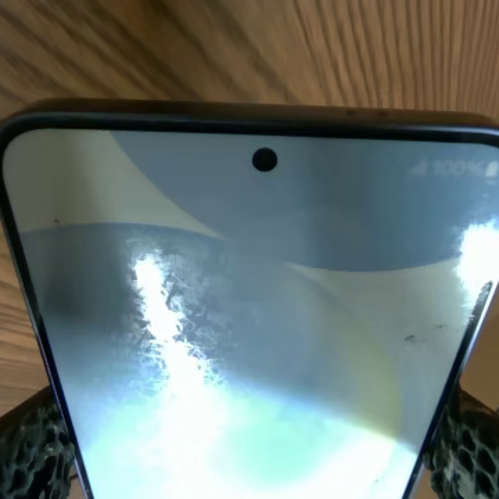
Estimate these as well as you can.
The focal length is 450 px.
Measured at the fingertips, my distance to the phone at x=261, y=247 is 0.042 meters.
